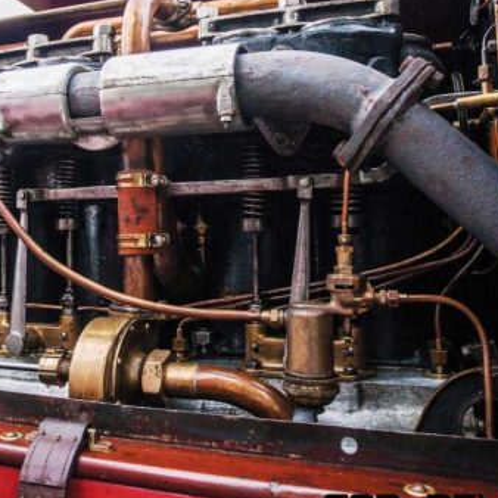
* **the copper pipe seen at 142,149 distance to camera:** 922 mm.
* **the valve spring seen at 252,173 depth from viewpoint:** 936 mm.
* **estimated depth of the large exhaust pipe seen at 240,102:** 819 mm.
